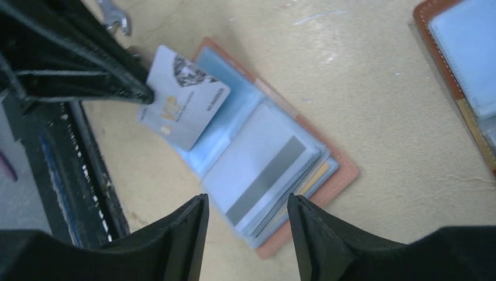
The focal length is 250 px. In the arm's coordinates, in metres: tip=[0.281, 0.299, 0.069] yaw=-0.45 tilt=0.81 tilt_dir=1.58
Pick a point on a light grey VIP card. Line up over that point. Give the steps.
Light grey VIP card: at (192, 93)
Where the gripper would land: (271, 176)
Gap right in the image ≈ -0.057 m
Gap up in the image ≈ 0.059 m
Image right, in the arm's axes = (cos(yaw), sin(yaw)) = (cos(-0.45), sin(-0.45)) = (0.900, -0.435)
Image up, in the arm's axes = (-sin(yaw), cos(yaw)) = (0.435, 0.900)
Move = gap right × image right + gap up × image up = -0.057 × (0.900, -0.435) + 0.059 × (0.435, 0.900) = (-0.026, 0.078) m
New position = tip + move = (0.281, 0.299) + (-0.026, 0.078) = (0.255, 0.377) m
Length of the move = √((-0.026)² + 0.078²) = 0.082 m
Lined up before moving (within 0.02 m)? 0.082 ≥ 0.02, so no
